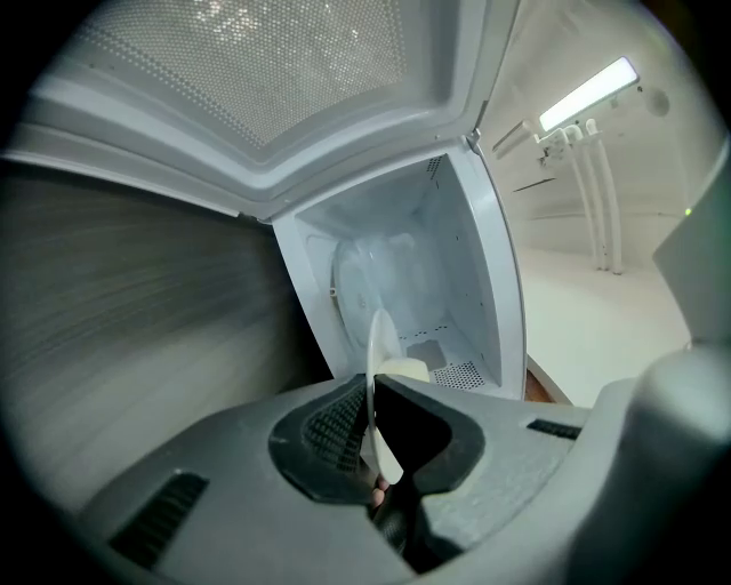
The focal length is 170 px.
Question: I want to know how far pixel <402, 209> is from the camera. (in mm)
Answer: Roughly 328 mm.

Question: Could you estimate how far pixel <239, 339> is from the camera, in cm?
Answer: Somewhere near 12.5 cm.

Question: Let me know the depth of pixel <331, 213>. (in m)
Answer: Roughly 0.223 m from the viewpoint.

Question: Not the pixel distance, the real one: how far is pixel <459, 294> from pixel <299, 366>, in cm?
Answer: Around 29.8 cm.

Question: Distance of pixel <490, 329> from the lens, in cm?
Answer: Roughly 18.2 cm.

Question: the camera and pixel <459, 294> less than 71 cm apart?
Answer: yep

